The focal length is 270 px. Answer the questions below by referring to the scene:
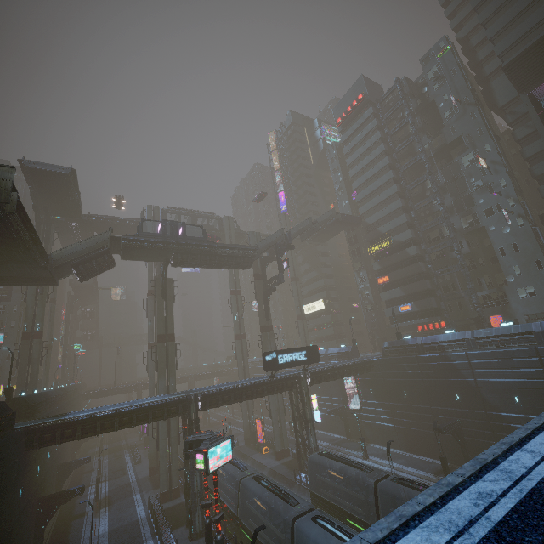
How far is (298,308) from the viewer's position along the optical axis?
6238 cm

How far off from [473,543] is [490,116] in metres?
66.8

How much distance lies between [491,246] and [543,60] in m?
23.6

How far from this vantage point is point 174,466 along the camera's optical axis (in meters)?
32.8

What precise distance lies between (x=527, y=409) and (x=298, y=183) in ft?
220

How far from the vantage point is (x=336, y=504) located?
22.4 m

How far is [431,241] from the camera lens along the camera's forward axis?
46.3m

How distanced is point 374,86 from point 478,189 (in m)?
33.5

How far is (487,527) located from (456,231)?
48.3 metres

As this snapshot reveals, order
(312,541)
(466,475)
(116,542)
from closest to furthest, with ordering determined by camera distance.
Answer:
(466,475) < (312,541) < (116,542)

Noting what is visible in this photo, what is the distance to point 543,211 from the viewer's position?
4309cm

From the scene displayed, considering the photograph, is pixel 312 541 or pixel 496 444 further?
pixel 312 541

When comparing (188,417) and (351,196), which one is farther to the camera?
(351,196)

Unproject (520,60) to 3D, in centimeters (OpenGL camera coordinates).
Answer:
(3056, 2597, -3344)

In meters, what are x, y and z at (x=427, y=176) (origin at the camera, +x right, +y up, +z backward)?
(25.77, 15.89, -45.19)

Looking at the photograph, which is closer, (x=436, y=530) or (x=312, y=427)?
(x=436, y=530)

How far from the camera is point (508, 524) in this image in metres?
3.65

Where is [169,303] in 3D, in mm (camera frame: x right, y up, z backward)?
(-14509, -4515, -38531)

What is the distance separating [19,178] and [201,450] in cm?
7364

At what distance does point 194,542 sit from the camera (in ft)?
77.8

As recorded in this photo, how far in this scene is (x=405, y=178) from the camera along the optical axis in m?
49.1

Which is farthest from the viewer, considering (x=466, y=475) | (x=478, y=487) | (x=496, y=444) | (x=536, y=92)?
(x=536, y=92)

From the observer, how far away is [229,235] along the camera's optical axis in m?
59.3
